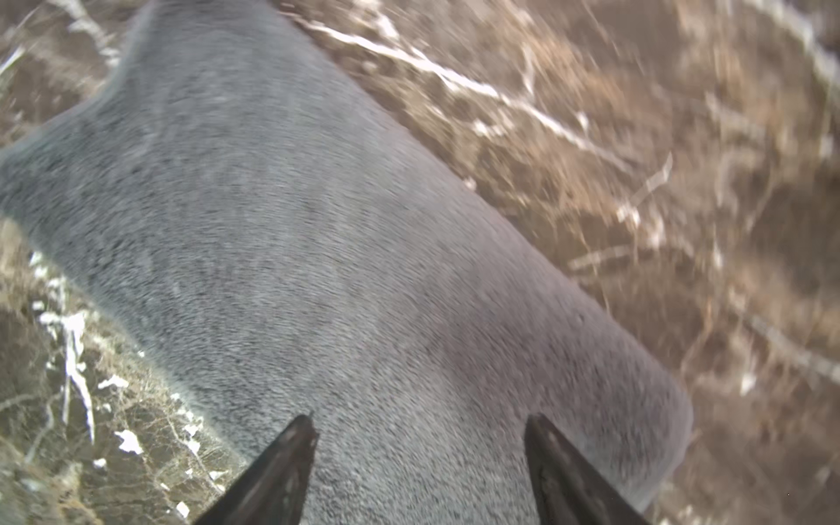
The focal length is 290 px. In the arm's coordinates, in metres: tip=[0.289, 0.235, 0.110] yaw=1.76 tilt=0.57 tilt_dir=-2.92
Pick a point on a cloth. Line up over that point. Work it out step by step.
Cloth: pixel (340, 272)
Going straight down, the gripper lands at: (416, 365)
Error right in the picture ≈ -0.047 m
Error up in the picture ≈ 0.053 m
Picture right, in the arm's axes = (cos(yaw), sin(yaw)) = (cos(1.76), sin(1.76)) = (-0.188, 0.982)
Picture up, in the arm's axes = (-sin(yaw), cos(yaw)) = (-0.982, -0.188)
Move = error right × picture right + error up × picture up = -0.047 × (-0.188, 0.982) + 0.053 × (-0.982, -0.188) = (-0.043, -0.056) m
New position = tip + move = (0.289, 0.235) + (-0.043, -0.056) = (0.246, 0.179) m
Length of the move = √((-0.043)² + (-0.056)²) = 0.071 m
Lined up before the move (within 0.02 m)? 0.071 ≥ 0.02, so no
